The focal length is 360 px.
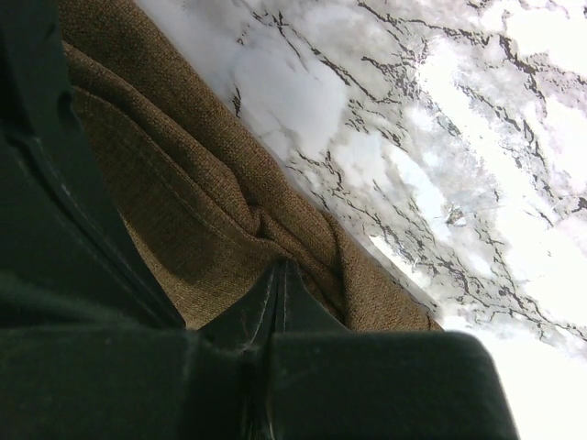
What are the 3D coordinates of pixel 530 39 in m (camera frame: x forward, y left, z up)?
(0.108, -0.071, 0.055)

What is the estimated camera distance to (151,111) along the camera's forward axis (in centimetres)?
12.0

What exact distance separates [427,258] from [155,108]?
117 millimetres

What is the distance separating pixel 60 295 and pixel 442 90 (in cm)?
12.1

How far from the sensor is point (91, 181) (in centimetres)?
7.6

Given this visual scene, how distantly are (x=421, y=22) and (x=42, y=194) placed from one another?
0.112 metres

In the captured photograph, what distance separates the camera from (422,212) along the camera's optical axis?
0.452ft

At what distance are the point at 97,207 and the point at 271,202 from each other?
6.7cm

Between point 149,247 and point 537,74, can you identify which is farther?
point 149,247

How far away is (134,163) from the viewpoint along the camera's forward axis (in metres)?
0.126

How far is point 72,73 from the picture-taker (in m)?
0.115

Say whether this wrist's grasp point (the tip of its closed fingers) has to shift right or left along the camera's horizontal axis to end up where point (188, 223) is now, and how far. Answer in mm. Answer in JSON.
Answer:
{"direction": "left", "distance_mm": 34}

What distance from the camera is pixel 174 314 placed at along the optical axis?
0.110 meters

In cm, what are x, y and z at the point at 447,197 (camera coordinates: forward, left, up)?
(13.4, -5.6, 0.9)

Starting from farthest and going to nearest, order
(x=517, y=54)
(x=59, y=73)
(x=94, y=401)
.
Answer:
(x=517, y=54), (x=59, y=73), (x=94, y=401)

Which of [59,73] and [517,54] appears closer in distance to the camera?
[59,73]

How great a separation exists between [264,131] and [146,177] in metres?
0.046

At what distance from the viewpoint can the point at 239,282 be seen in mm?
145

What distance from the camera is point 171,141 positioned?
0.403 ft

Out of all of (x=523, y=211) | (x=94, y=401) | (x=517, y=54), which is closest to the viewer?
(x=94, y=401)

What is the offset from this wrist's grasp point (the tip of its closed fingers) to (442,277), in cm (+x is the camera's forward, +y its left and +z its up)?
(0.0, -6.7, -0.3)

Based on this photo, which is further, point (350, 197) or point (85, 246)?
point (350, 197)

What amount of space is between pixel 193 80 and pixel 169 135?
0.068 feet

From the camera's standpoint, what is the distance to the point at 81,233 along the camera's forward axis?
0.073 m

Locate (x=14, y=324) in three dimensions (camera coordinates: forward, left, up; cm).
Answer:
(7.6, 6.0, -2.2)

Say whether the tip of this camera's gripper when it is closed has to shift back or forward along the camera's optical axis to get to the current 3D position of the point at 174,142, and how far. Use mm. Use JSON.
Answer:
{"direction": "back", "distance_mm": 26}

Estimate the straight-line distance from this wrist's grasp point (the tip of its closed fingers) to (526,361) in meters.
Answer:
0.120
